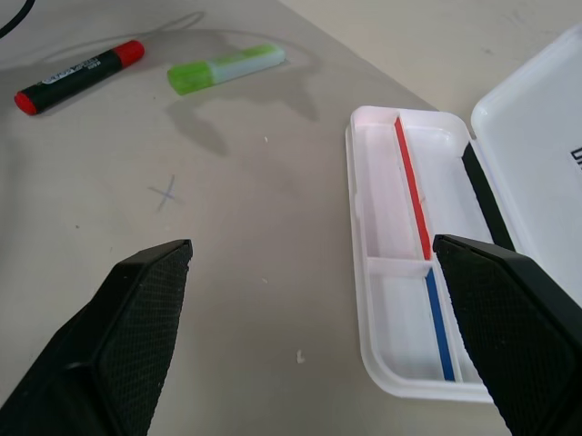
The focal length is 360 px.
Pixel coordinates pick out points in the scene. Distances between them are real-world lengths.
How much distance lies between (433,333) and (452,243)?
10.3cm

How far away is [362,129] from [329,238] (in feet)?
0.36

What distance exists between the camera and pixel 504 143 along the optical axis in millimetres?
200

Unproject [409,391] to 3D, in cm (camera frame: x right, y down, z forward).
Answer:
(5.5, 7.8, 15.9)

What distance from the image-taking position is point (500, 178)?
0.20 metres

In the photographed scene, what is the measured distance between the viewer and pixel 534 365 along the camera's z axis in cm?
6.3

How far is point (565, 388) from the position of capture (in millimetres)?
57

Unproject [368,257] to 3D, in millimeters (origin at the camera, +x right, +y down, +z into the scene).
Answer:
(46, 22, 201)

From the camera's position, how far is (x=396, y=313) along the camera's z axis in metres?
0.18

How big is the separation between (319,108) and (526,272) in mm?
244

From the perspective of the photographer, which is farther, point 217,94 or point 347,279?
point 217,94

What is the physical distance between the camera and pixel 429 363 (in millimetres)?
169

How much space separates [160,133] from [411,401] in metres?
0.23

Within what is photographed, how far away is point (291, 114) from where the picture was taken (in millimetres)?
283

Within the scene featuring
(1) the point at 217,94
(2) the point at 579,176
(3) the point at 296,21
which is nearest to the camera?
(2) the point at 579,176

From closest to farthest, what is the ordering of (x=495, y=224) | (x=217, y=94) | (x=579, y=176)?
(x=579, y=176)
(x=495, y=224)
(x=217, y=94)

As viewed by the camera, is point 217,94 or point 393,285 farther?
point 217,94

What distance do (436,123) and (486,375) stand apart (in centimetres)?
23.2

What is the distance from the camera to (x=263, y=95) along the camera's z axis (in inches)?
11.71

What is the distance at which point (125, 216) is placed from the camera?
0.698 ft

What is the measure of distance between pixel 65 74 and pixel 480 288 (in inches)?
12.19

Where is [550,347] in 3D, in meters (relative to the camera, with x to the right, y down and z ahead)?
(0.044, 0.022, 0.060)

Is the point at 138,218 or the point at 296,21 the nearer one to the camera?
the point at 138,218
